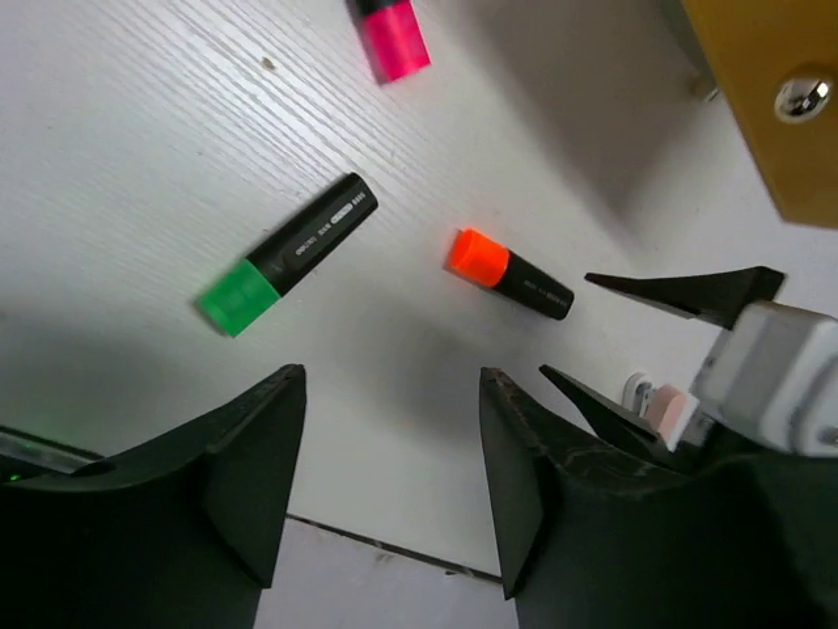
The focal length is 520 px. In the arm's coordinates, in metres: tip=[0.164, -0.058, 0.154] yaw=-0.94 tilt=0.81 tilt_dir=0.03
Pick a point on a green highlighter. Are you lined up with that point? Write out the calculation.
Green highlighter: at (263, 278)
Spot straight below the gripper: (269, 297)
Offset right in the image: about -0.002 m
Offset up in the image: about 0.010 m
Image right, in the arm's axes = (cos(yaw), sin(yaw)) = (cos(-0.94), sin(-0.94)) = (0.590, -0.808)
Image up, in the arm's axes = (-sin(yaw), cos(yaw)) = (0.808, 0.590)
Move = offset right * image right + offset up * image up = -0.002 * (0.590, -0.808) + 0.010 * (0.808, 0.590) = (0.007, 0.008) m
Goal = tip + move = (0.164, -0.058) + (0.007, 0.008) = (0.171, -0.050) m
Length of the move = sqrt(0.007^2 + 0.008^2) = 0.011 m
Lined up (within 0.02 m)? 0.011 < 0.02, so yes
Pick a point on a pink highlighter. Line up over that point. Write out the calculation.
Pink highlighter: at (390, 26)
Spot straight below the gripper: (269, 297)
Offset right in the image: about 0.068 m
Offset up in the image: about 0.132 m
Image right, in the arm's axes = (cos(yaw), sin(yaw)) = (cos(-0.94), sin(-0.94)) = (0.590, -0.808)
Image up, in the arm's axes = (-sin(yaw), cos(yaw)) = (0.808, 0.590)
Move = offset right * image right + offset up * image up = 0.068 * (0.590, -0.808) + 0.132 * (0.808, 0.590) = (0.147, 0.023) m
Goal = tip + move = (0.164, -0.058) + (0.147, 0.023) = (0.311, -0.035) m
Length of the move = sqrt(0.147^2 + 0.023^2) = 0.149 m
Already lined up (within 0.02 m)? 0.149 >= 0.02, so no
